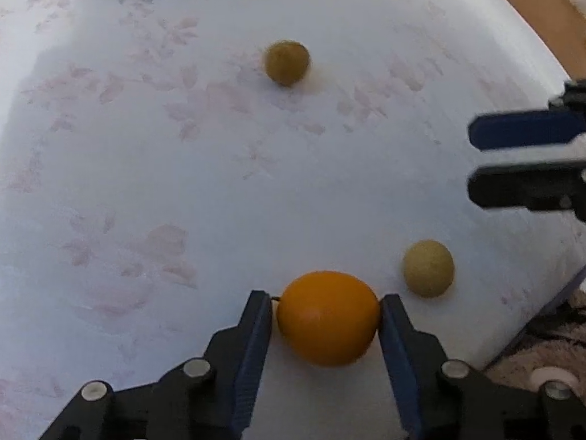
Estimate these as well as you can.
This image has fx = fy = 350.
Input: Answer with the object that is smaller in real life, the orange at pixel (328, 317) or the pale round fruit at pixel (428, 269).
Output: pale round fruit
Input: The orange at pixel (328, 317) is where the pale round fruit at pixel (428, 269) has to end up. Which way does it move, left or right?
Output: left
